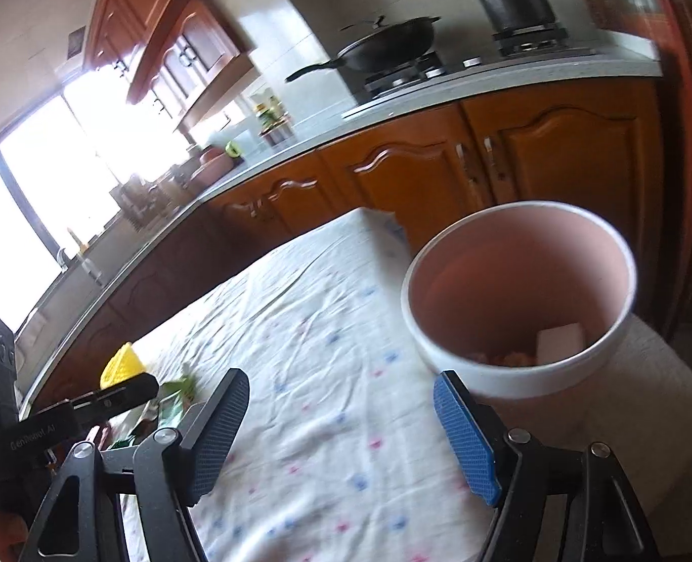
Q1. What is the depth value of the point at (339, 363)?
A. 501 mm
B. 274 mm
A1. B

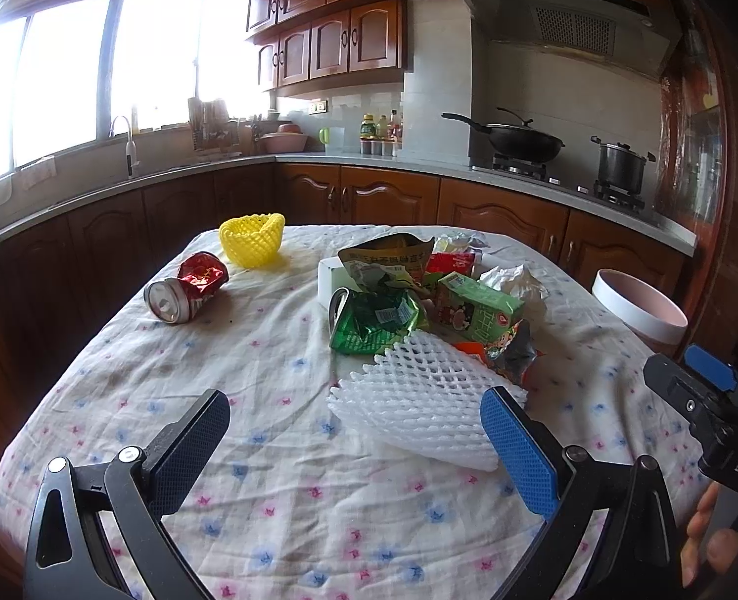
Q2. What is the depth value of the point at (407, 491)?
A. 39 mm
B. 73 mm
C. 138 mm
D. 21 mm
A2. C

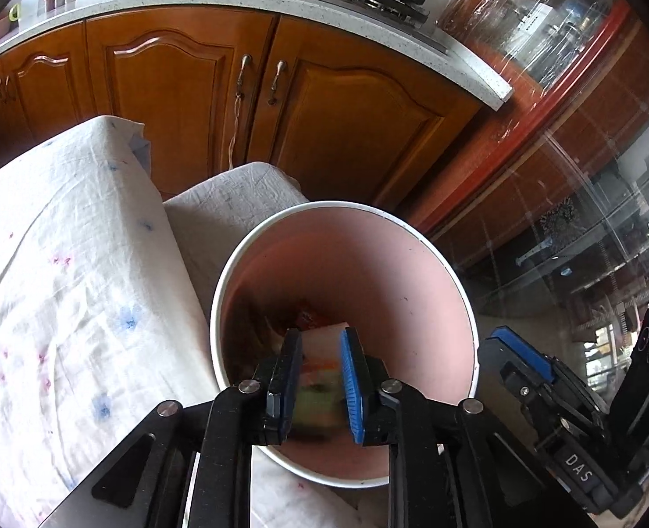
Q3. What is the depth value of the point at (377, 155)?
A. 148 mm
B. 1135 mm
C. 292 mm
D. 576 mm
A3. D

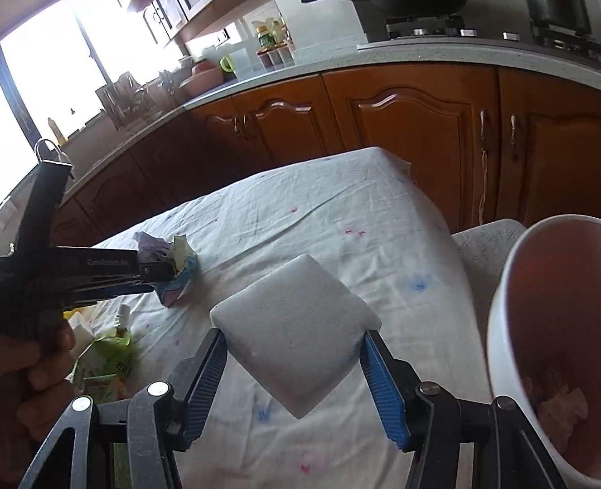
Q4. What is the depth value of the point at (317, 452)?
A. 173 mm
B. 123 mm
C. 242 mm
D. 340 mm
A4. B

